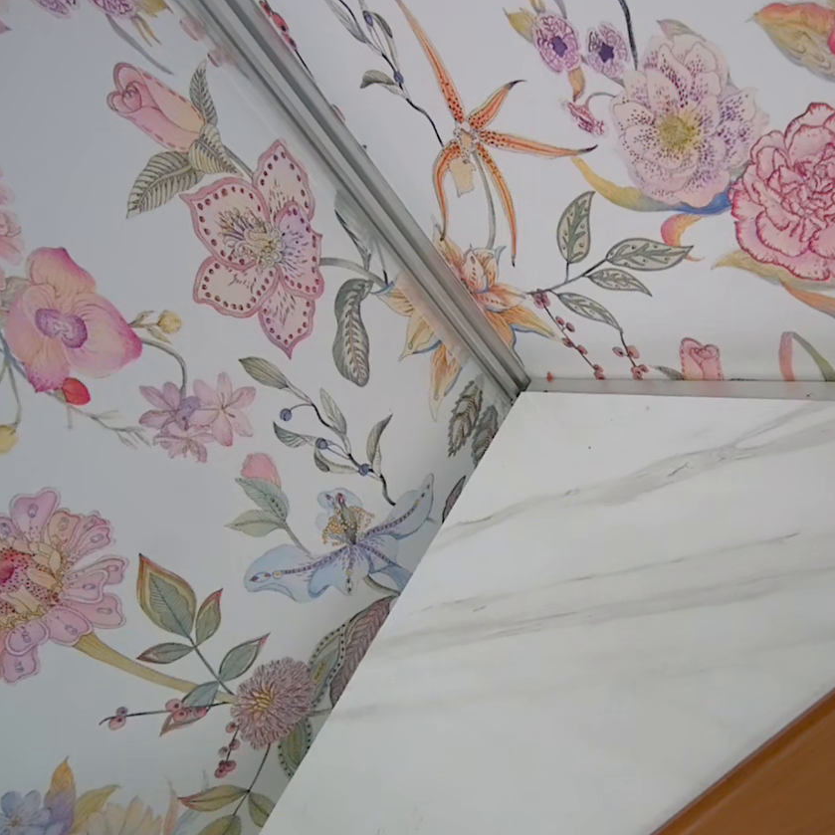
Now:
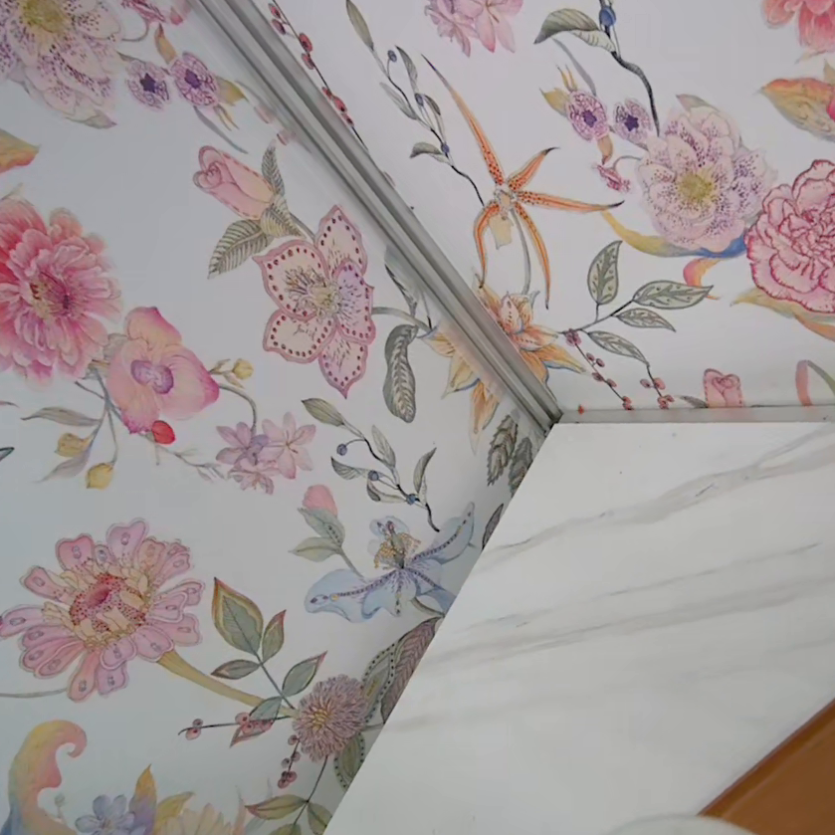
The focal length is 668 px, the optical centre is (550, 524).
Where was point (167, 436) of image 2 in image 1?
[81, 396]
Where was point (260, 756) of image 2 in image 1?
[194, 745]
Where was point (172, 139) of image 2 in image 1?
[80, 52]
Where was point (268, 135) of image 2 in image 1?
[197, 54]
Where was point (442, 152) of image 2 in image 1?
[395, 82]
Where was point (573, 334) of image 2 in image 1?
[542, 295]
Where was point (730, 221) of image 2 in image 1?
[713, 172]
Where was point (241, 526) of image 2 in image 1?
[169, 497]
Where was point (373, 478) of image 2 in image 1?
[321, 446]
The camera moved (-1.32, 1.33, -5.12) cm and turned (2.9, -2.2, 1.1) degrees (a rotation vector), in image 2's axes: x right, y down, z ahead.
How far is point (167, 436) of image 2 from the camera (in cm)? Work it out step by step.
Same point in image 1: (81, 396)
Lens distortion: small, but non-square pixels can throw off triangulation
Estimated depth ≈ 63.9 cm
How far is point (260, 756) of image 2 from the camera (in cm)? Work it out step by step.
Same point in image 1: (194, 745)
Lens distortion: small, but non-square pixels can throw off triangulation
Estimated depth ≈ 72.7 cm
